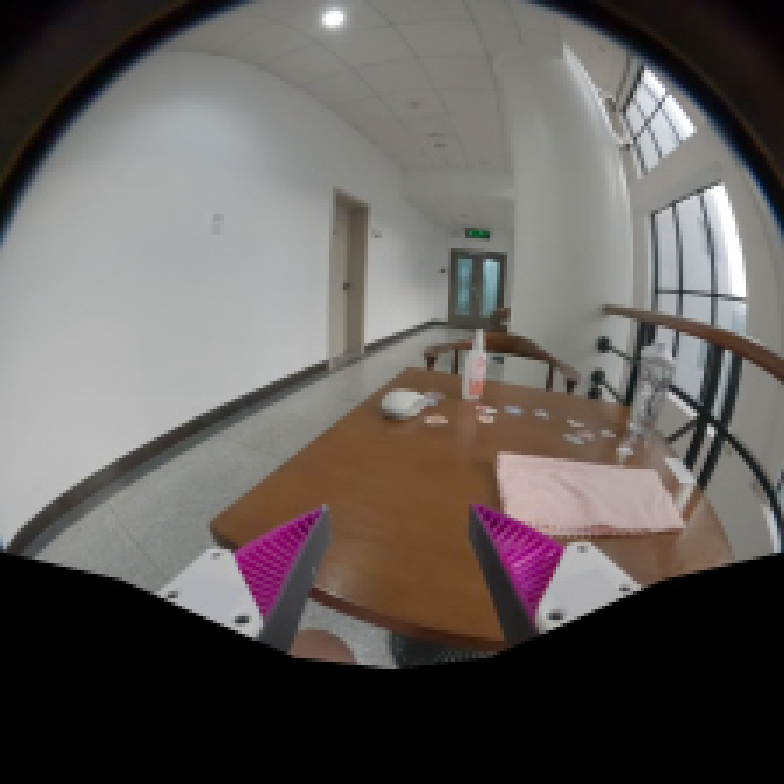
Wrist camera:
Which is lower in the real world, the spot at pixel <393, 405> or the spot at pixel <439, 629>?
the spot at pixel <439, 629>

